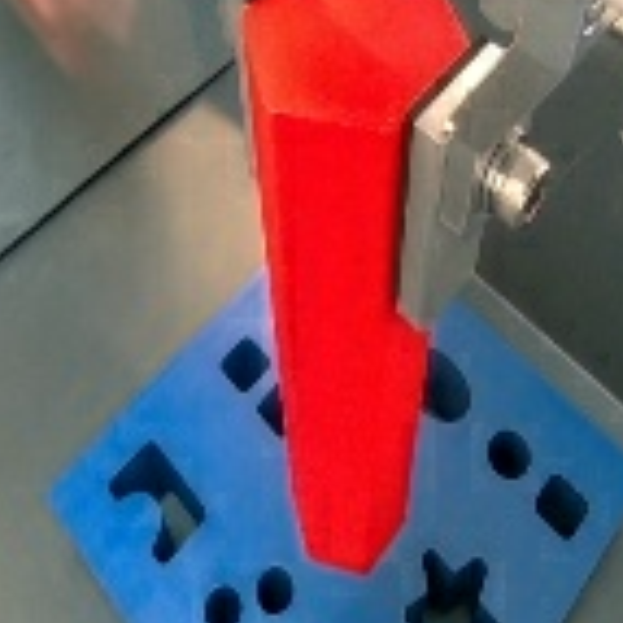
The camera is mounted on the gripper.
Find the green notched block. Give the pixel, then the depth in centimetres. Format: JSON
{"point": null, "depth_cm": null}

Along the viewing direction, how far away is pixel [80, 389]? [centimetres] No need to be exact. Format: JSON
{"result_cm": 45}

